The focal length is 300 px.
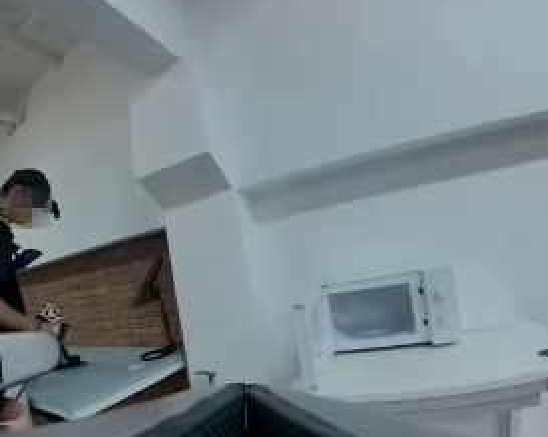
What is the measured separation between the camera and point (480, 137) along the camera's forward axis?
117.3cm

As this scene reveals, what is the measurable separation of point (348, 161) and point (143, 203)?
1.096 metres

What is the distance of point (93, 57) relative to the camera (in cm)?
190.3

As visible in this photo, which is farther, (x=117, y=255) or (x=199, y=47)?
(x=117, y=255)

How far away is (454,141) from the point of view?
1211 mm

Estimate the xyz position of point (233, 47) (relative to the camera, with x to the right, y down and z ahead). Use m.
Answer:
(-0.192, -0.865, 1.406)

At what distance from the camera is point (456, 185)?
1.194 m

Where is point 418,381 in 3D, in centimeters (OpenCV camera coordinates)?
(37.0, 40.8, 67.1)

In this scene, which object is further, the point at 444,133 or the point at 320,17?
the point at 320,17

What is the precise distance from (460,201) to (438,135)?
0.991ft

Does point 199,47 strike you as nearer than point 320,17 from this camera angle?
No

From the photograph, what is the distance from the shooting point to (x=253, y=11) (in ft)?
4.547

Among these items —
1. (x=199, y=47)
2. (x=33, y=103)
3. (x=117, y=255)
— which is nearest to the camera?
(x=199, y=47)

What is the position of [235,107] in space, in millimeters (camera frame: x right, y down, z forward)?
(-175, -527, 1378)

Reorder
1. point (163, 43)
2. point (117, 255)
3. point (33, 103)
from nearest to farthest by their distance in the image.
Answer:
point (163, 43) → point (117, 255) → point (33, 103)

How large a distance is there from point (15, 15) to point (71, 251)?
175.7cm

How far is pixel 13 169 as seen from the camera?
2.174 m

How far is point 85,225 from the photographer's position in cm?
173.8

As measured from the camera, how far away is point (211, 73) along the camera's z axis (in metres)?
1.436

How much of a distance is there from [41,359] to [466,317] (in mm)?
1405

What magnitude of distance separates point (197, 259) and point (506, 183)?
4.608ft

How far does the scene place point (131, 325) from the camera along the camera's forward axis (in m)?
1.737

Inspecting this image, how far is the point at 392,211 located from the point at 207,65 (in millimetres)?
1151
